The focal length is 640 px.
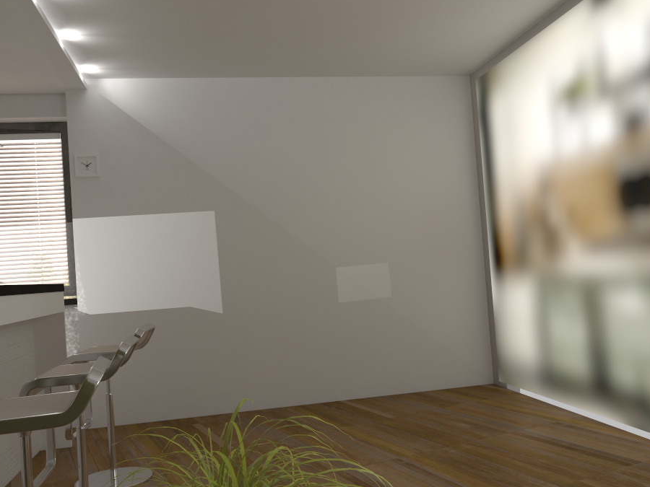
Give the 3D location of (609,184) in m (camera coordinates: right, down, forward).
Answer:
(1.71, -0.36, 3.82)

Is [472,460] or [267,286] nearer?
[472,460]

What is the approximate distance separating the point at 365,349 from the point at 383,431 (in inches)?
48.7

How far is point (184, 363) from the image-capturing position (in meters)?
5.14

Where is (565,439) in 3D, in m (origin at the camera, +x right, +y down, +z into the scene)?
(1.42, 1.16, 3.76)

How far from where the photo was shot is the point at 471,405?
190 inches

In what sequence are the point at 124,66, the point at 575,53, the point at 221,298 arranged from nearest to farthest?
the point at 575,53
the point at 124,66
the point at 221,298

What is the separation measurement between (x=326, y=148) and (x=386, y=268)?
3.75 feet

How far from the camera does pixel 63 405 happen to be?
1.94 metres

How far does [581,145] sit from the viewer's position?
13.4 feet

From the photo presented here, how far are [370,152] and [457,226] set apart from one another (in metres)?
1.01

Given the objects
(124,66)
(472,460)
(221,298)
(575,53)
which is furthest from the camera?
(221,298)

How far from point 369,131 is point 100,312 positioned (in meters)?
2.67

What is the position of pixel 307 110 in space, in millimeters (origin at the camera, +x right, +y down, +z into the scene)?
(-149, -1133, 5447)

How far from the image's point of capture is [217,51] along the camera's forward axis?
186 inches

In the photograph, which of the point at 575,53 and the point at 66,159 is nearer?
the point at 575,53

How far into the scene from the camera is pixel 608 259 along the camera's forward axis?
3873 mm

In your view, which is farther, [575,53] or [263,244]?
[263,244]

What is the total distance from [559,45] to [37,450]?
4447mm

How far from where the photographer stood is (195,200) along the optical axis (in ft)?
17.2

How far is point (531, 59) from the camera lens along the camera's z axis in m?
4.62

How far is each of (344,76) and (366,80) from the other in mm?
200

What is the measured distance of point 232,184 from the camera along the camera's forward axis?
529 centimetres
